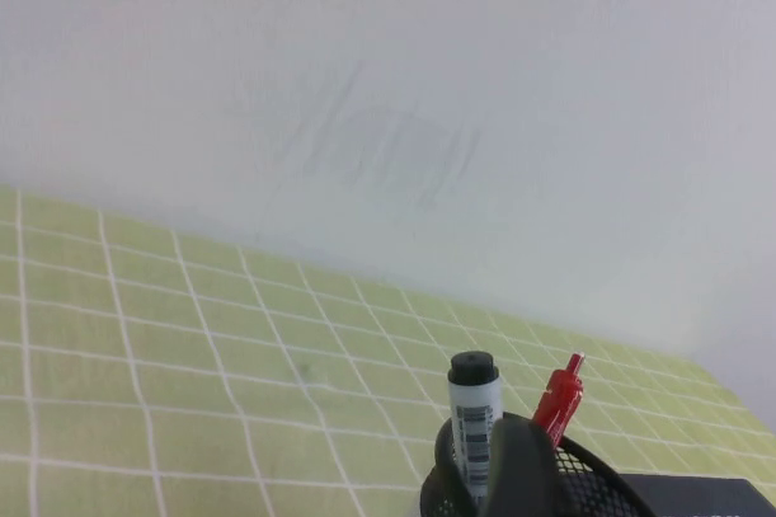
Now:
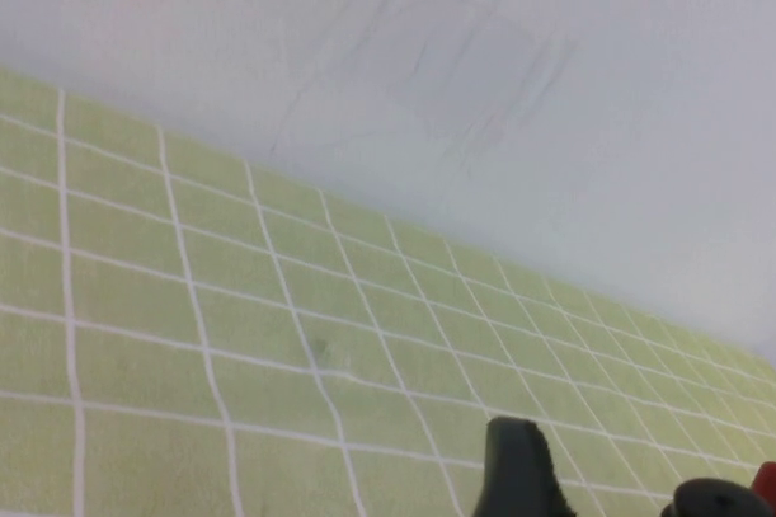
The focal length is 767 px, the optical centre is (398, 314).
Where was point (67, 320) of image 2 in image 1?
[129, 360]
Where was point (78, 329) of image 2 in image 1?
[137, 365]
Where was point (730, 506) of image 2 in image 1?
[468, 355]
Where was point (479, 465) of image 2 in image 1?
[431, 441]
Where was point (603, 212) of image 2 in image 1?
[528, 255]
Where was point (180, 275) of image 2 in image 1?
[200, 328]
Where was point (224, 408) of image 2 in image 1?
[239, 409]
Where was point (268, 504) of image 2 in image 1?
[275, 464]
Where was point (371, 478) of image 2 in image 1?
[347, 449]
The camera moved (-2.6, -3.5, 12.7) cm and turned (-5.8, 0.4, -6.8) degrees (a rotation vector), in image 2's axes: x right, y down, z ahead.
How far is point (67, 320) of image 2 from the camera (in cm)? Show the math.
Match in image 1: (129, 360)
Lens distortion: small
Corrected for the turn = (129, 360) rotated by (5.8, -0.4, 6.8) degrees = (124, 250)
Shift in y = 250 - 320 = -70 px
Pixels from centre = 250 - 314 = -64 px
Depth = (focal length * move down - pixels from centre * move ahead) / shift = (767 * (-3.5) - (-64) * 12.7) / (-70) = (-2684.5 - (-812.8)) / (-70) = -1871.7 / (-70) = 26.7 cm
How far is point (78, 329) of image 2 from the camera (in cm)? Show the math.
Match in image 1: (137, 365)
Lens distortion: small
Corrected for the turn = (137, 365) rotated by (5.8, -0.4, 6.8) degrees = (131, 256)
Shift in y = 256 - 329 = -73 px
Pixels from centre = 256 - 314 = -58 px
Depth = (focal length * move down - pixels from centre * move ahead) / shift = (767 * (-3.5) - (-58) * 12.7) / (-73) = (-2684.5 - (-736.6)) / (-73) = -1947.9 / (-73) = 26.7 cm
